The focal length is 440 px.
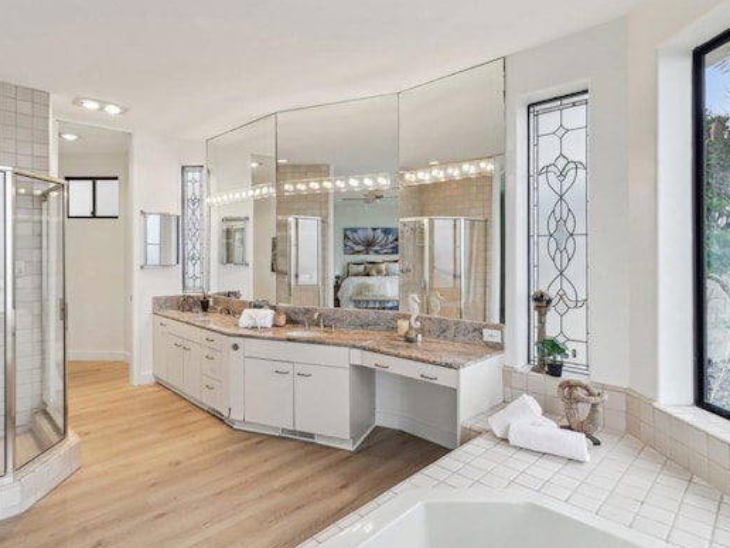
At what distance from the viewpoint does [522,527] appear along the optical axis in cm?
168

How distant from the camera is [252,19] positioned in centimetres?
227

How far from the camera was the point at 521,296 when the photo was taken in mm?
2838

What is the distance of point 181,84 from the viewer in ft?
10.4

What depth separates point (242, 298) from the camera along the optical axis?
445cm

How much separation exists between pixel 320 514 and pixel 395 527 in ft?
3.31

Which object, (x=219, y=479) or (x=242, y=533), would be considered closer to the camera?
(x=242, y=533)

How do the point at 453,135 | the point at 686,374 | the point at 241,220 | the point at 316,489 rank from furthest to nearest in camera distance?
the point at 241,220, the point at 453,135, the point at 316,489, the point at 686,374

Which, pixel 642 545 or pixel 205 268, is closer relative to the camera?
pixel 642 545

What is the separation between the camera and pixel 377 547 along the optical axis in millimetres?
1439

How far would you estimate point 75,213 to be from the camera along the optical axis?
18.4 ft

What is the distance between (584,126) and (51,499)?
149 inches

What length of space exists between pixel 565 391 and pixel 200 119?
12.3 ft

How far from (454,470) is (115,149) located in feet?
17.7

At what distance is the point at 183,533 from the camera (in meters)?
2.18

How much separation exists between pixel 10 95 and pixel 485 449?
3.91m

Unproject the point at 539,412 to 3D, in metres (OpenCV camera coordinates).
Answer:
(0.88, 0.70, 2.30)

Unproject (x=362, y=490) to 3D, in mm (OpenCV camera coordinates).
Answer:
(-20, 1278, 2630)

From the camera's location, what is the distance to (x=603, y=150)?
246 centimetres

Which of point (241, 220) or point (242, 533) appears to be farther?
point (241, 220)

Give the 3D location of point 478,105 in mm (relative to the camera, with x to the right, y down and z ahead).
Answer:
(757, -1133, 2994)

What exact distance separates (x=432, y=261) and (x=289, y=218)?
4.57ft

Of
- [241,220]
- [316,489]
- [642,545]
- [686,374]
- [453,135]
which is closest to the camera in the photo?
[642,545]
